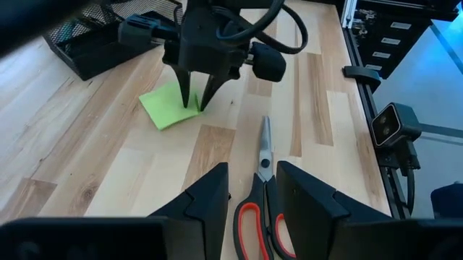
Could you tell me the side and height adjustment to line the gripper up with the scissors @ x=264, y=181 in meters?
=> right by 0.025 m, then down by 0.090 m
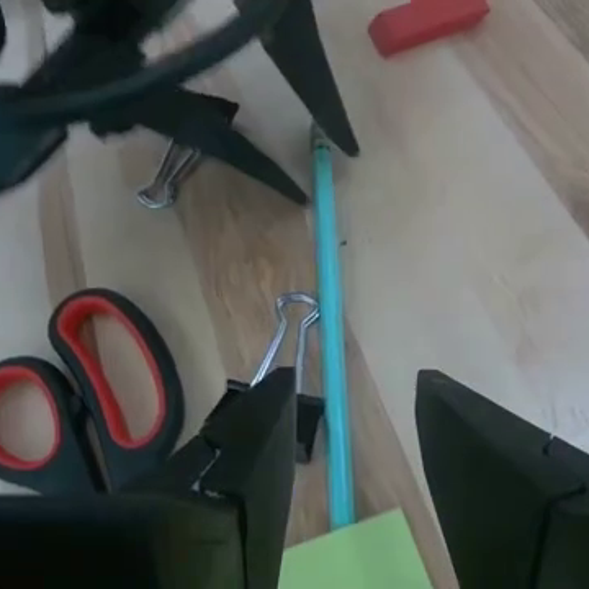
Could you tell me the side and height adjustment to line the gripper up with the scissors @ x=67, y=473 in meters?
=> left by 0.089 m, then down by 0.059 m
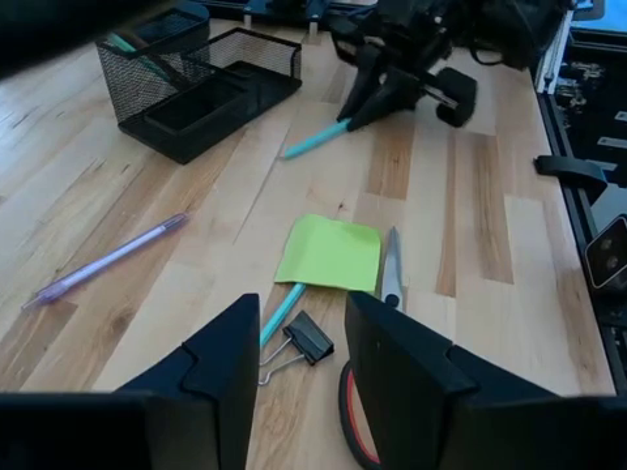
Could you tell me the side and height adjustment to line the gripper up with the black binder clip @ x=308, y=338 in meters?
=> right by 0.017 m, then down by 0.104 m
